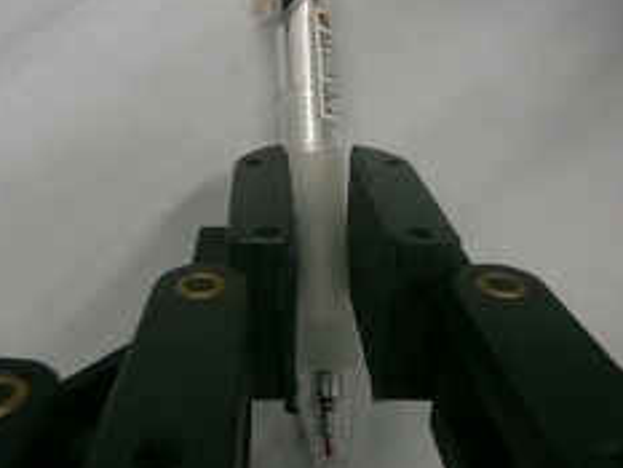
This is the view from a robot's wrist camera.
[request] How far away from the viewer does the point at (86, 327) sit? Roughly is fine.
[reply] 0.10 meters.
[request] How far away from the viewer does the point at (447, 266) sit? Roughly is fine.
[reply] 0.08 meters.
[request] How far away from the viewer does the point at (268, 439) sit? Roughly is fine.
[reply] 0.10 meters.
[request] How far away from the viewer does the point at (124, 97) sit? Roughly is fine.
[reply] 0.12 meters.
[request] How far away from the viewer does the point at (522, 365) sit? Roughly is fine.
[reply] 0.06 meters.
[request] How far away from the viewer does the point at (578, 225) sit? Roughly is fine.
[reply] 0.13 meters.
